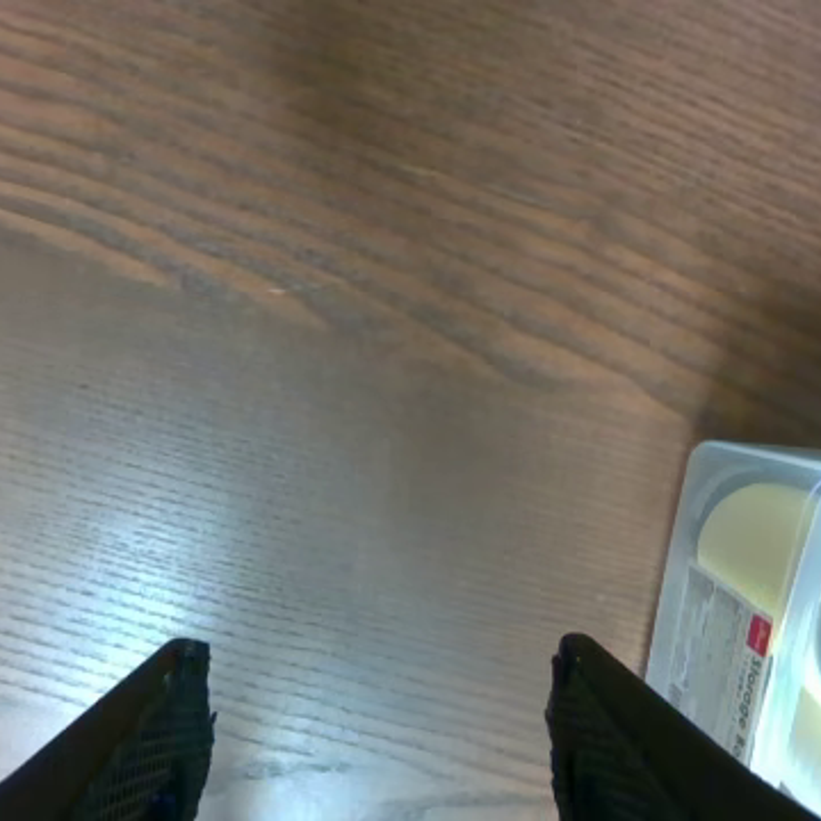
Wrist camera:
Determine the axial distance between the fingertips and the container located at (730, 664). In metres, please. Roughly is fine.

The container located at (730, 664) is 0.13 m ahead.

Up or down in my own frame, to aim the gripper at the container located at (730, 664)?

The gripper should go down.

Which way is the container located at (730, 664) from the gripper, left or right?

The answer is right.

